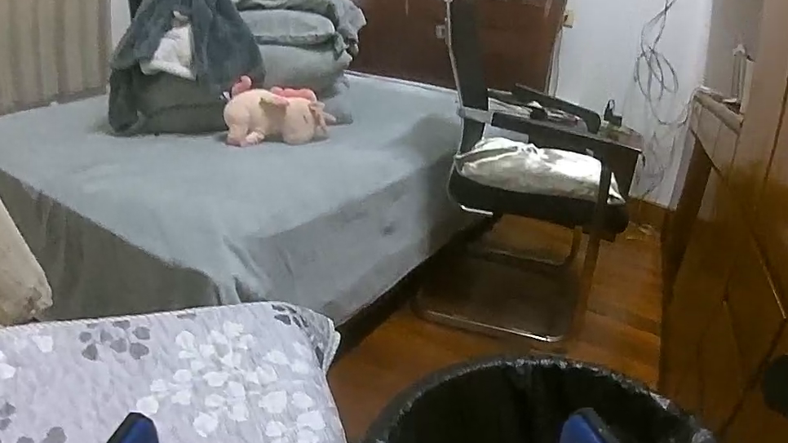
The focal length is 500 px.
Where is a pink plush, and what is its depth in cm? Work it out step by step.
Position in the image: (257, 114)
Edges: (224, 118), (329, 114)
Size in the image = sqrt((329 - 224)^2 + (118 - 114)^2) = 105 px
Physical size: about 29.9 cm
Depth = focal length * physical size / size in the image = 500 * 29.9 / 105 = 142.4 cm
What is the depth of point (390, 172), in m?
1.253
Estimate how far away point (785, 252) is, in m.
0.566
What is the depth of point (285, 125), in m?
1.344
